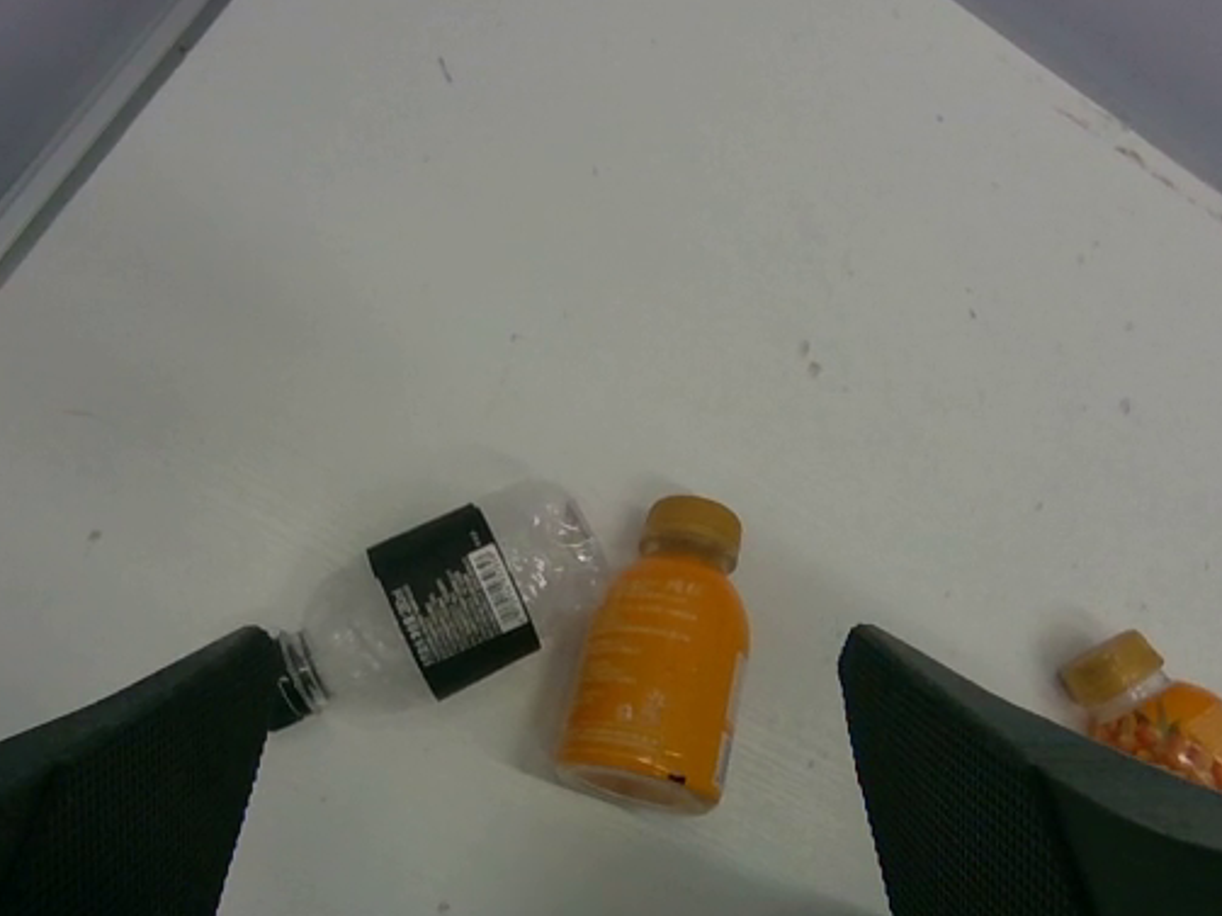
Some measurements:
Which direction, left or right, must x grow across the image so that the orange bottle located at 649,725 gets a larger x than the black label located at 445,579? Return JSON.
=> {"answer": "right"}
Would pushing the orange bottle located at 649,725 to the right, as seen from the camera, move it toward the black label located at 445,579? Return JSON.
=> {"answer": "no"}
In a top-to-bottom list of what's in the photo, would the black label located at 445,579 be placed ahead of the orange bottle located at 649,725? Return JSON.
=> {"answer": "yes"}
